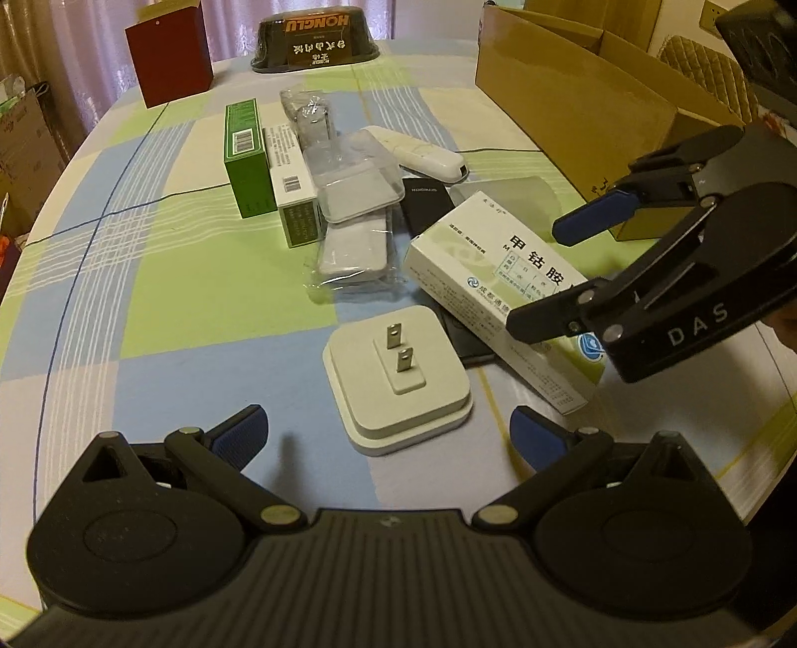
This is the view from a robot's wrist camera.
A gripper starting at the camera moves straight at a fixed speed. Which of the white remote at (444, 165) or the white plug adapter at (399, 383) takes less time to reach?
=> the white plug adapter
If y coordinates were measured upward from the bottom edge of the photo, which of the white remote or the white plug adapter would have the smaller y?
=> the white plug adapter
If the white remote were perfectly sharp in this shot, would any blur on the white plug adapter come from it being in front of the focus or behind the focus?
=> in front of the focus
